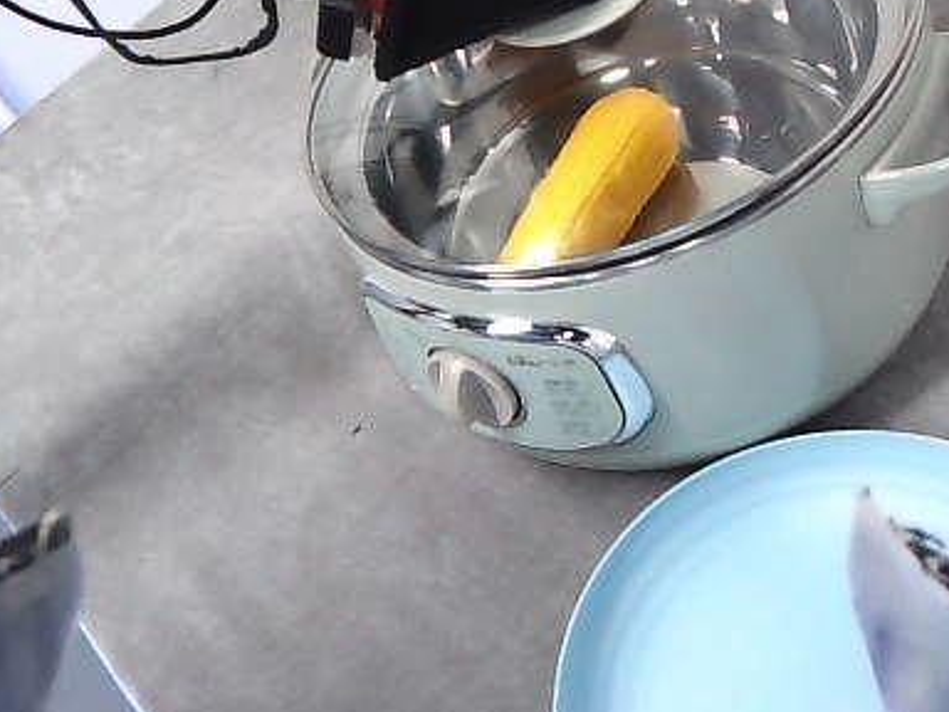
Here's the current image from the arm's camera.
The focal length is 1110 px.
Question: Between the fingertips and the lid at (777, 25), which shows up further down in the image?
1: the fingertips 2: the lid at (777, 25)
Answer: 1

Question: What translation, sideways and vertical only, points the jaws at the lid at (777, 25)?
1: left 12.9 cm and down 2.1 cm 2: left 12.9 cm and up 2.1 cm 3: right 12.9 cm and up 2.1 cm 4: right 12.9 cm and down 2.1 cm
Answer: 3

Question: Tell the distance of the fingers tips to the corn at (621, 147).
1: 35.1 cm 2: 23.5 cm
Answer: 1

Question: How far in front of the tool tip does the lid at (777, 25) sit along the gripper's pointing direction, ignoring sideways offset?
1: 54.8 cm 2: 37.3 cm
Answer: 2

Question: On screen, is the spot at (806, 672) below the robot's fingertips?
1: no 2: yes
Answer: 2

